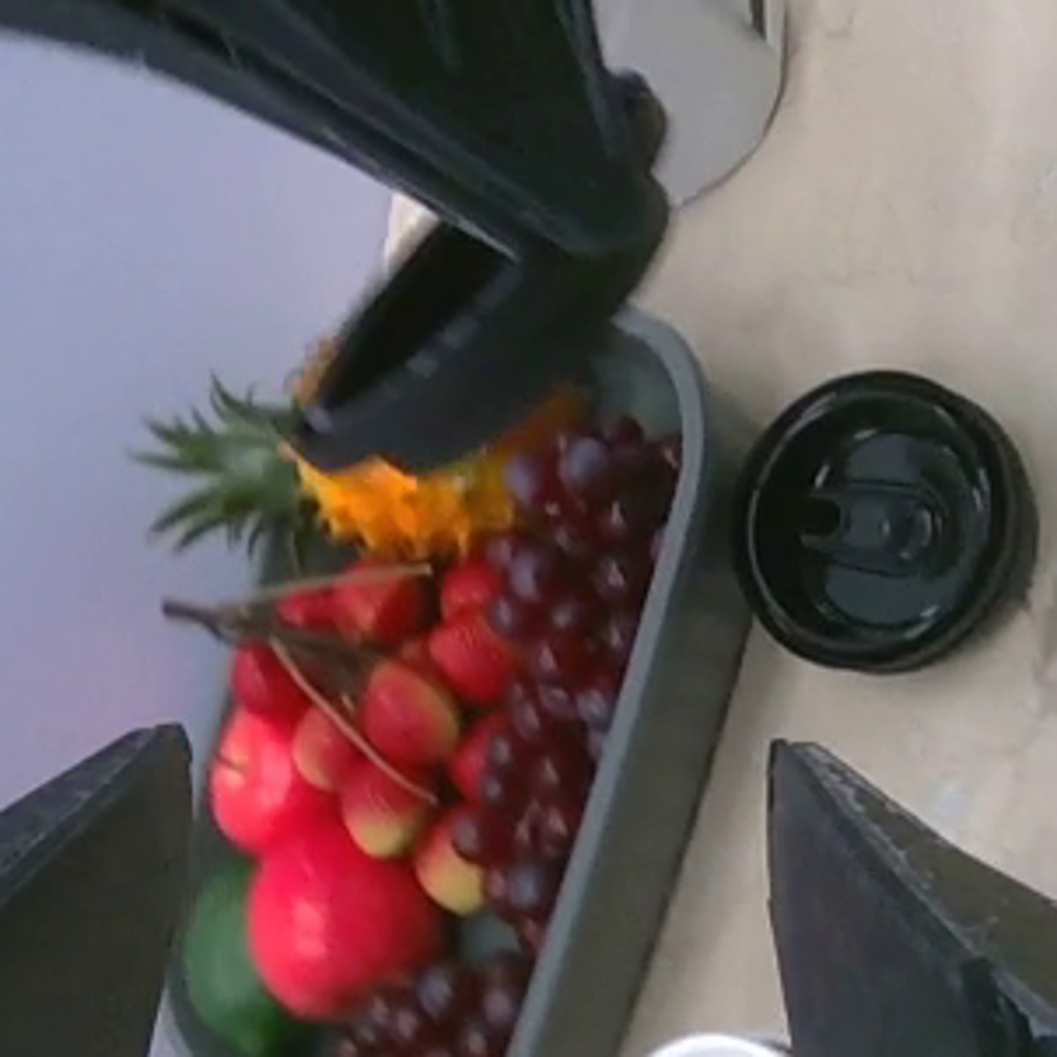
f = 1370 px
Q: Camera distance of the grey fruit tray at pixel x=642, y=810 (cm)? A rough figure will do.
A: Approximately 44 cm.
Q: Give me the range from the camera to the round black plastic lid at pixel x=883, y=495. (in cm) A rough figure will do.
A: 42 cm, roughly.
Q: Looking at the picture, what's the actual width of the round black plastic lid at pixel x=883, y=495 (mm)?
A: 88 mm, roughly.
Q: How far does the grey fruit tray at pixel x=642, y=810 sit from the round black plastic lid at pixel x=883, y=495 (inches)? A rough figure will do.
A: About 5 in, straight-line.
